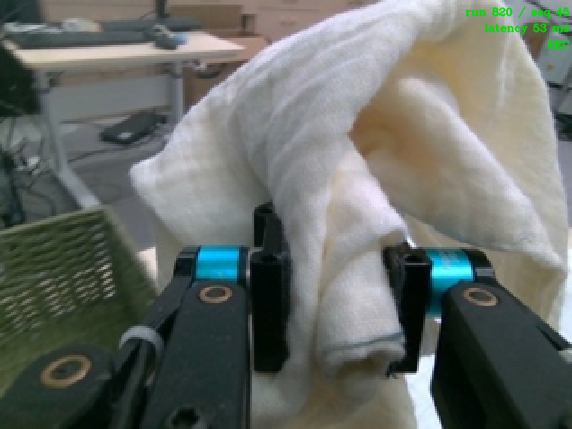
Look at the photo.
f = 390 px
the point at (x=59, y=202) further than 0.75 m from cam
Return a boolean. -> True
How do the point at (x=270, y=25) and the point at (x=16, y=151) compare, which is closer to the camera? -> point at (x=16, y=151)
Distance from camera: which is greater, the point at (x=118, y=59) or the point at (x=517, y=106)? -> point at (x=118, y=59)
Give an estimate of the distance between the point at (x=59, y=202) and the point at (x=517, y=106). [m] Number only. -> 1.84
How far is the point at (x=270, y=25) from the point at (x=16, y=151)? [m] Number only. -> 1.77
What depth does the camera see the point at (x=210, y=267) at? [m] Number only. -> 0.09
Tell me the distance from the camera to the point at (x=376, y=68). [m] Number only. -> 0.08
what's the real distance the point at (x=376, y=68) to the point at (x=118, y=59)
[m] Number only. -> 1.41
